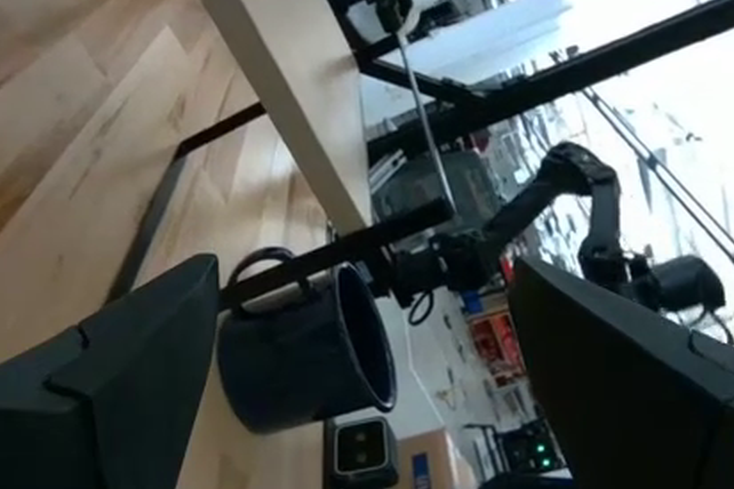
(1) In the image from the wrist camera, what shift lines the gripper up on the black mug at column 301, row 345?
Solution: You'd go 25 millimetres to the left and 163 millimetres down.
